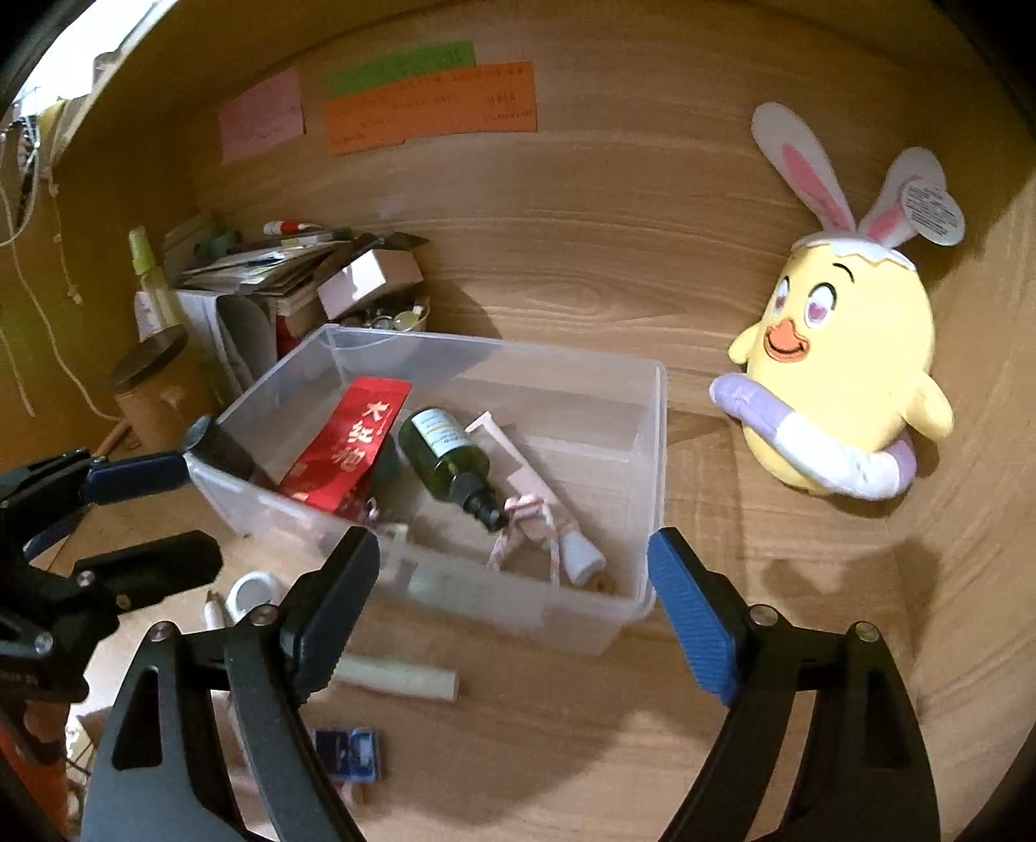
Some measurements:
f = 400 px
The distance from the camera to the pale pink tube comes out to 25.4 cm.
Of the red packet @ [349, 447] and the pale green stick, the more remote from the camera is the red packet.
The yellow plush chick has a depth from the camera of 16.4 cm.
Of the two, the blue packet @ [349, 754] and the dark green bottle, the one nearest the camera is the blue packet.
